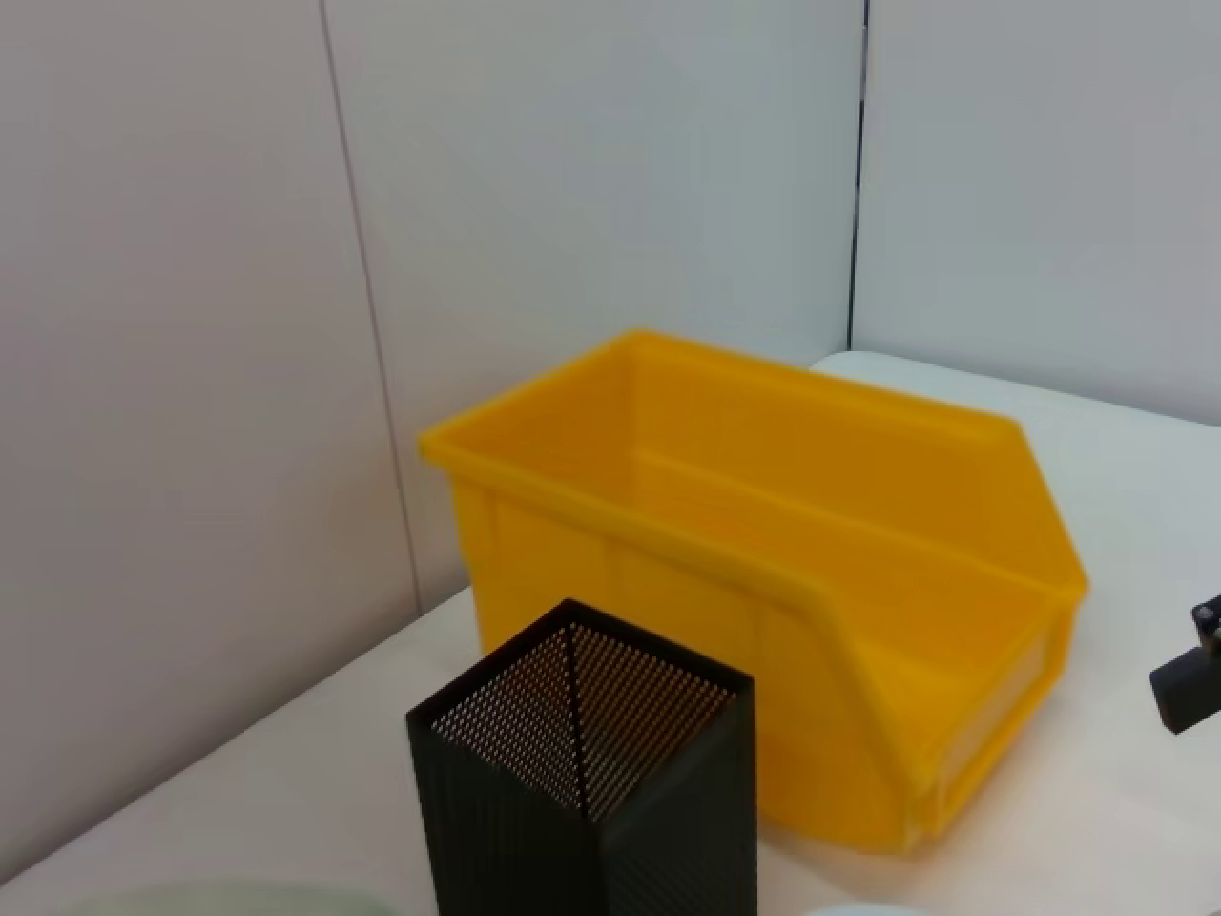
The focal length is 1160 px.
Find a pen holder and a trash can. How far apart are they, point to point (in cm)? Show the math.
Pen holder: at (586, 787), depth ≈ 39.7 cm
Trash can: at (764, 571), depth ≈ 36.3 cm
Offset across the image ≈ 9.5 cm
Depth offset = 39.7 - 36.3 = 3.4 cm
Total distance = sqrt(offset across the image^2 + depth offset^2) = sqrt(9.5^2 + 3.4^2) = 10.1 cm
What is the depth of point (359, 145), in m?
0.471
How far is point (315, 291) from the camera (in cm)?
47.4
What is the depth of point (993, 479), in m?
0.449
